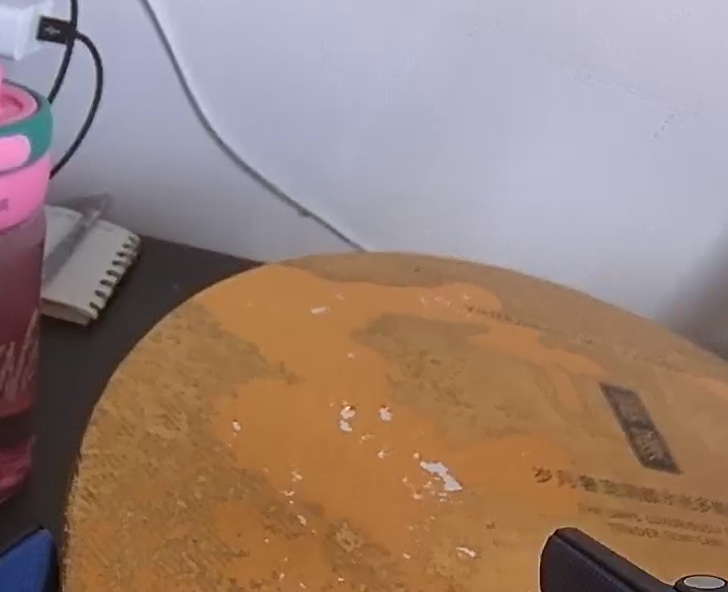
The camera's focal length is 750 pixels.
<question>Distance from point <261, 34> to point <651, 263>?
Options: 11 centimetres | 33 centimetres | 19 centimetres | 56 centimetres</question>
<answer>33 centimetres</answer>
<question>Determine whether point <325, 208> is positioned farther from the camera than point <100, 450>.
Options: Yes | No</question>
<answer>Yes</answer>
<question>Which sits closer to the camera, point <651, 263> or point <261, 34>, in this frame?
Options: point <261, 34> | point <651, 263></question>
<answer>point <261, 34></answer>
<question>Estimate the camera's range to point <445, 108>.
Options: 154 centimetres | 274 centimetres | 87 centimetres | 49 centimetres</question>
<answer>49 centimetres</answer>
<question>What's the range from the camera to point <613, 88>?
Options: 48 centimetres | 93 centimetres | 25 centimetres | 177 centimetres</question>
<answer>48 centimetres</answer>
